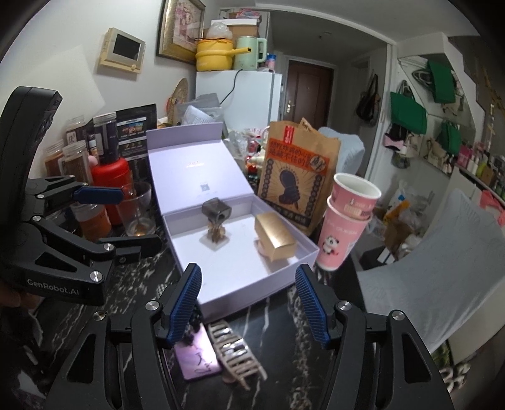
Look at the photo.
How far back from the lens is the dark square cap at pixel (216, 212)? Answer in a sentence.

The camera is separated from the dark square cap at pixel (216, 212) by 36.9 centimeters.

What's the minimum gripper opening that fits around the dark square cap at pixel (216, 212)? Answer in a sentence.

In reality, the dark square cap at pixel (216, 212) is 4.6 centimeters wide.

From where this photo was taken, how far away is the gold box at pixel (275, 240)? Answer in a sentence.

The gold box at pixel (275, 240) lies at roughly 33.0 centimeters from the camera.

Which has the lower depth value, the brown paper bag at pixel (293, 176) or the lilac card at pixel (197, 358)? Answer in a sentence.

The brown paper bag at pixel (293, 176) and the lilac card at pixel (197, 358) differ in depth, and the closer of them is the lilac card.

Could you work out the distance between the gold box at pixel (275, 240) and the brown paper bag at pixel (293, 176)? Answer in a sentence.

As the crow flies, the gold box at pixel (275, 240) to the brown paper bag at pixel (293, 176) is 15.5 centimeters.

